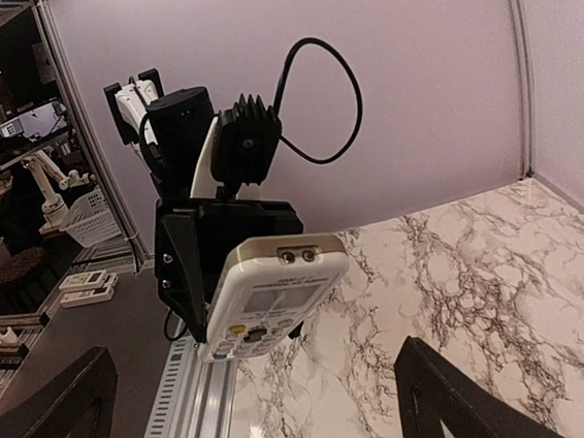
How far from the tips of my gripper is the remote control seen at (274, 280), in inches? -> roughly 1.6 in
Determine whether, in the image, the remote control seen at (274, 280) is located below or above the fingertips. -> above
